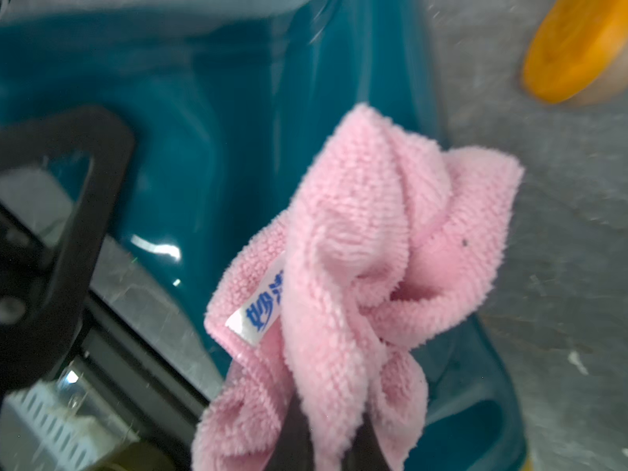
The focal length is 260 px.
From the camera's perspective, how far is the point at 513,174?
0.078 meters

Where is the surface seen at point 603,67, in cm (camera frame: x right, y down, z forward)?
(14.8, -8.0, 12.7)

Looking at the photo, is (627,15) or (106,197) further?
(627,15)

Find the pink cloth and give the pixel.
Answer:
(366,228)

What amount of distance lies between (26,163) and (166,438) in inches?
9.78

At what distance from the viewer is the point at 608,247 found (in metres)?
0.172

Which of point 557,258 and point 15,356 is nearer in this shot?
point 15,356

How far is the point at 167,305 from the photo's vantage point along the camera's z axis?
252mm

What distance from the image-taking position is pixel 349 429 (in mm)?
60

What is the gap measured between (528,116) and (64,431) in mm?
480

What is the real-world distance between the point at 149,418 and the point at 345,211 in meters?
0.283

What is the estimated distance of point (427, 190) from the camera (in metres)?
0.071

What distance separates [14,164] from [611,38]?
242 mm

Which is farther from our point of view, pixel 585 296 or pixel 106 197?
pixel 585 296

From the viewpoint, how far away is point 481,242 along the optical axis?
0.073 metres

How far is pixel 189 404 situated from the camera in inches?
9.30

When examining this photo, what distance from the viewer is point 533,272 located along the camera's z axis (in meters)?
0.181

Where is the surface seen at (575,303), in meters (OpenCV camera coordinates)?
(0.182, 0.044, 0.173)
